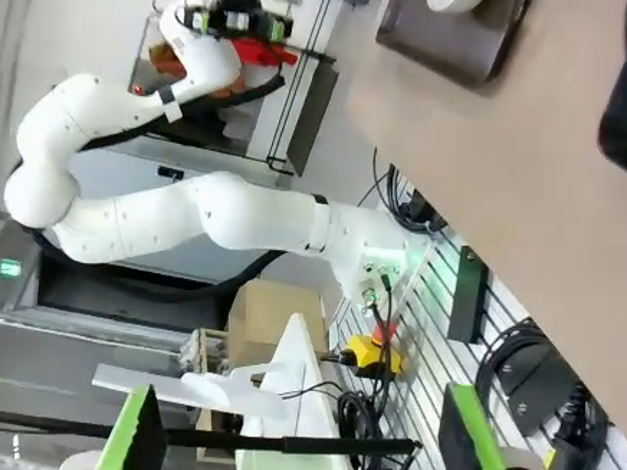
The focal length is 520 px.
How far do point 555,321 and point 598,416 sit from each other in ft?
0.550

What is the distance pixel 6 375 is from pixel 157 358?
3.663 feet

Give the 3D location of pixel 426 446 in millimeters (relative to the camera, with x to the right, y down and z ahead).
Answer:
(186, 341, 787)

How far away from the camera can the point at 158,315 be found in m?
5.338

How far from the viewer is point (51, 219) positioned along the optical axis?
75.8 centimetres

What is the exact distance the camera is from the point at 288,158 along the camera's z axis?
4.655m

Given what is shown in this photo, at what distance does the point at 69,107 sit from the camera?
2.522 feet

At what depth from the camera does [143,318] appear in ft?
17.215

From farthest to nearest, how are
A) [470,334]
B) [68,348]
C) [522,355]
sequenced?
[68,348]
[470,334]
[522,355]

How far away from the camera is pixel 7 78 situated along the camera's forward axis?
11.823 feet

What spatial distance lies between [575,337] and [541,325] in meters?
0.043

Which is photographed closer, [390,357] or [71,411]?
[390,357]

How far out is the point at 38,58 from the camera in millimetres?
3673

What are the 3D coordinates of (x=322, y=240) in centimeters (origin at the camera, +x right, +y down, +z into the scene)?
(1.7, 1.0, 91.9)

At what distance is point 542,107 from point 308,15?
3933 millimetres

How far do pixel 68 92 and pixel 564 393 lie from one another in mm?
849

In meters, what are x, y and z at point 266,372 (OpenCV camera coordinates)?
(-0.116, 0.344, 1.268)

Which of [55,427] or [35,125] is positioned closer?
[55,427]

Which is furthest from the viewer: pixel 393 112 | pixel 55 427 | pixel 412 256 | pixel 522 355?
pixel 412 256

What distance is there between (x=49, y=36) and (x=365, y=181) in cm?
280.0

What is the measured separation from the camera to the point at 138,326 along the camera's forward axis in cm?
521.6

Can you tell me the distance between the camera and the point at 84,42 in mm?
3712

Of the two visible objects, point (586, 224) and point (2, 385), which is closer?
point (586, 224)
